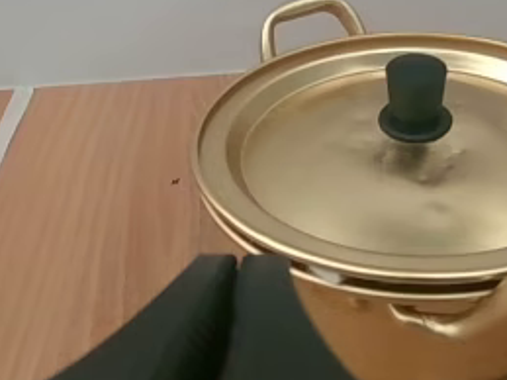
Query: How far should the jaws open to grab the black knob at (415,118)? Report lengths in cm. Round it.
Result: Around 2 cm.
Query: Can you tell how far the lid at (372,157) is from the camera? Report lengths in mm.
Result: Around 277 mm.
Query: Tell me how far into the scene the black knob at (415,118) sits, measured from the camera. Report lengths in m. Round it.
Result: Around 0.28 m.
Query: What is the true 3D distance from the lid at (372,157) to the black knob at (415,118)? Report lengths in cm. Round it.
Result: Around 2 cm.
